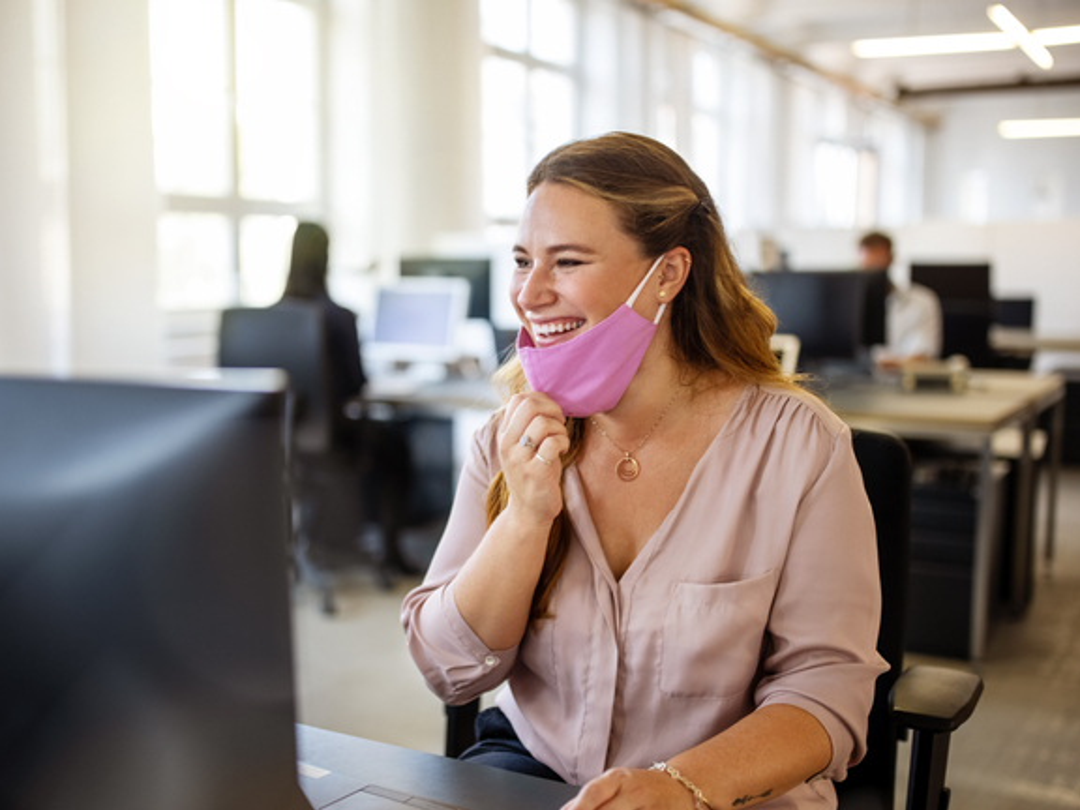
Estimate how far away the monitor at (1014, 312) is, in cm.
744.5
